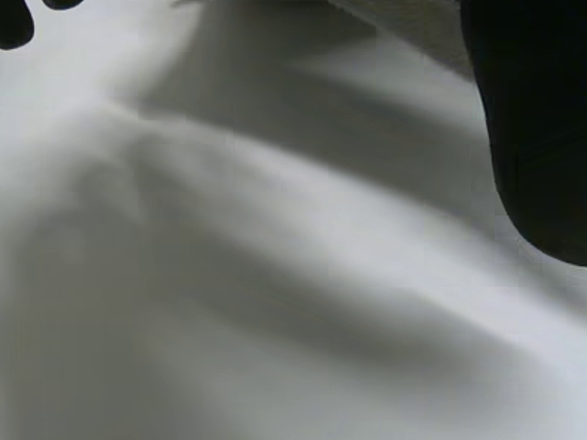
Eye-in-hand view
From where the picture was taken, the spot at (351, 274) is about 7.4 inches away.
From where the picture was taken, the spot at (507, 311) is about 6.9 inches away.
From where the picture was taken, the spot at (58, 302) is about 7.1 inches away.
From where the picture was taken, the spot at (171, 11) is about 12.5 inches away.
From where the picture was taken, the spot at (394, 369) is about 6.5 inches away.
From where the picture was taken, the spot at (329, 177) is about 8.6 inches away.
